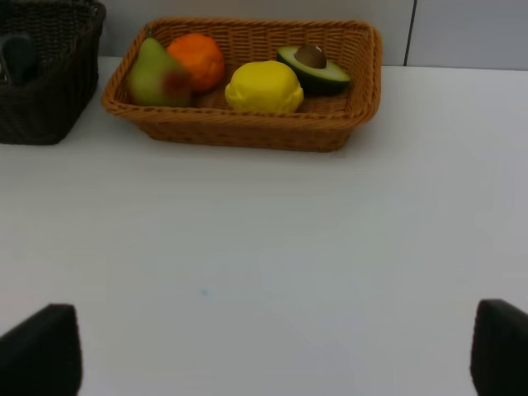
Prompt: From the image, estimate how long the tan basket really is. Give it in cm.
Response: I make the tan basket about 29.4 centimetres.

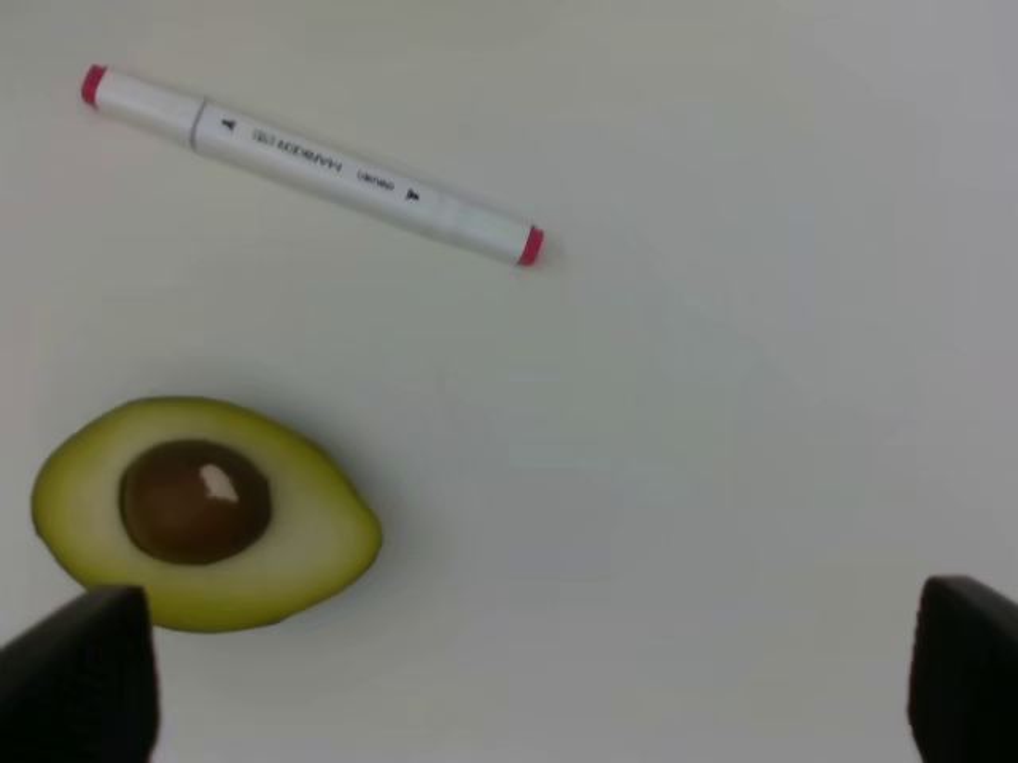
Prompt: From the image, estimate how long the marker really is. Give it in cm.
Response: I make the marker about 16.0 centimetres.

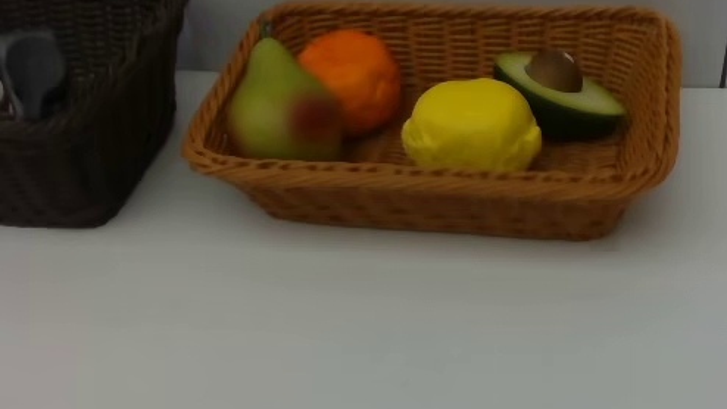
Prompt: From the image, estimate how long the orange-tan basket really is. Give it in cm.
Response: I make the orange-tan basket about 29.4 centimetres.

